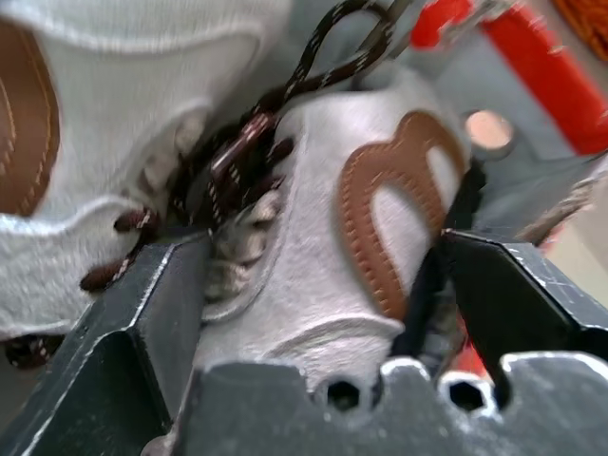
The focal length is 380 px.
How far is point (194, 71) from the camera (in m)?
0.093
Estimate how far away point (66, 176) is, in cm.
7.9
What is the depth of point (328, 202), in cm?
9.5
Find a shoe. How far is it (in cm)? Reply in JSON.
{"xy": [315, 268], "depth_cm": 9.2}
